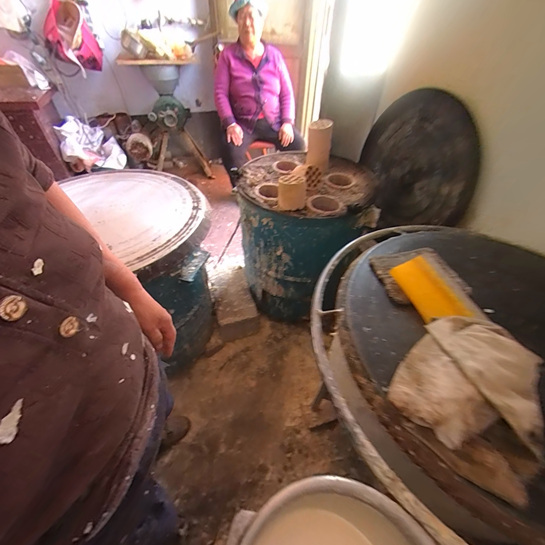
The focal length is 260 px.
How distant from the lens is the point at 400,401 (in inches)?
15.29

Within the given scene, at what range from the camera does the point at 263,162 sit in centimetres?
123.3

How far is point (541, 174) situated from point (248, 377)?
1.222 meters

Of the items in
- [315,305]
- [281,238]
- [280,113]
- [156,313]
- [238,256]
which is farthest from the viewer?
[280,113]

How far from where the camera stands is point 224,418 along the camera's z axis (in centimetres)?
109.1

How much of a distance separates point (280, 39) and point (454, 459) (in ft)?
8.841

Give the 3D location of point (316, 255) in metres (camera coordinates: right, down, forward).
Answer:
(0.169, -0.066, 0.996)

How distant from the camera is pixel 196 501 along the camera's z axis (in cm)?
90.3

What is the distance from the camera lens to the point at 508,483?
0.321 meters

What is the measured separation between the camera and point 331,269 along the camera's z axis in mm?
664

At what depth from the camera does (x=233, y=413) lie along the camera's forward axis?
1108 millimetres

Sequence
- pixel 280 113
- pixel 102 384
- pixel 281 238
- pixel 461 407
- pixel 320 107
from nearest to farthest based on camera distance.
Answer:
1. pixel 102 384
2. pixel 461 407
3. pixel 281 238
4. pixel 280 113
5. pixel 320 107

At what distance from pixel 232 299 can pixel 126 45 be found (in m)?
1.926

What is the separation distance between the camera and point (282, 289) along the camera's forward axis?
3.897ft

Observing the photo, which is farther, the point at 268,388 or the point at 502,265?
the point at 268,388

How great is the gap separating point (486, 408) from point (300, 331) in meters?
1.033

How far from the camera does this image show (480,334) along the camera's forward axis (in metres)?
0.409

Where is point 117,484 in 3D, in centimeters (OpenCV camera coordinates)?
(-15.8, 21.6, 26.6)

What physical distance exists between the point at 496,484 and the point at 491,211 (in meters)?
0.856

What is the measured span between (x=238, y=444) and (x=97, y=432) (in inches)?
38.47

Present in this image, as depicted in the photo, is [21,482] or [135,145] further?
[135,145]

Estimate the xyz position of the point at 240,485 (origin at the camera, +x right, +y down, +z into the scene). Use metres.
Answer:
(-0.115, 0.770, 0.941)

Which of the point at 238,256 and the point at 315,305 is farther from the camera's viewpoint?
the point at 238,256
